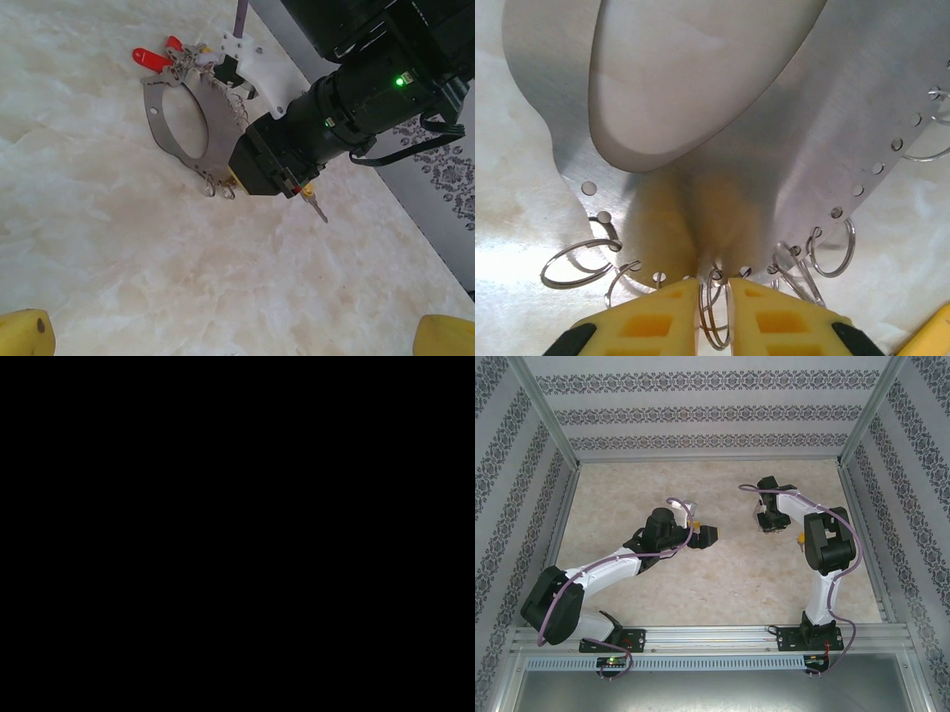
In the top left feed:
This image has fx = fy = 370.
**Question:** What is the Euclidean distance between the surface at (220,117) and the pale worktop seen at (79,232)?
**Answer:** 8.9 inches

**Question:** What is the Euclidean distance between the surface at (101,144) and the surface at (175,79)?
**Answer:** 5.6 inches

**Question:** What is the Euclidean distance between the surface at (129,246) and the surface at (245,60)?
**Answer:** 6.8 inches

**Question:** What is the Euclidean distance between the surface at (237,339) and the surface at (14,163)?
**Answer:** 8.6 inches

